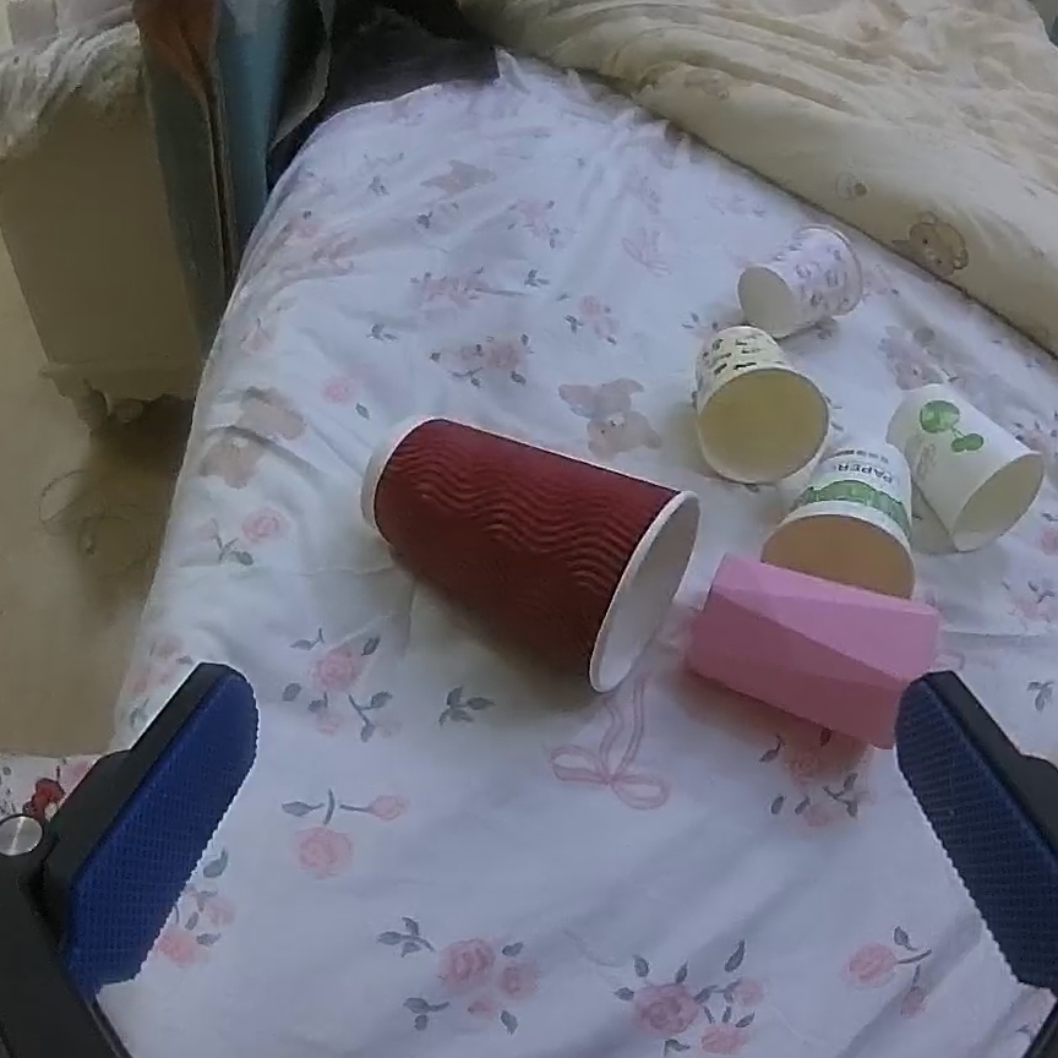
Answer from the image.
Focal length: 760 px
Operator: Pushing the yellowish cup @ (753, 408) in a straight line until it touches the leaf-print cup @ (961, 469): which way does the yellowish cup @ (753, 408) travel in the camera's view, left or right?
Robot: right
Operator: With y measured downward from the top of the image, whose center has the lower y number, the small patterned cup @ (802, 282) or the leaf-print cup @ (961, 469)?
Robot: the small patterned cup
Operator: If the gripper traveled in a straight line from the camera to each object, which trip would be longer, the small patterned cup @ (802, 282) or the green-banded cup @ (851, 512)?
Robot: the small patterned cup
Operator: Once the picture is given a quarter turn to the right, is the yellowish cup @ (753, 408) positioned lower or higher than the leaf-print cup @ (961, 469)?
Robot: higher
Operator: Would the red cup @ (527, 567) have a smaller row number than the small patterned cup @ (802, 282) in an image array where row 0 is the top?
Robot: no
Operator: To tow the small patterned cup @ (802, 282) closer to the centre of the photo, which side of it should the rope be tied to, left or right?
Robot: left
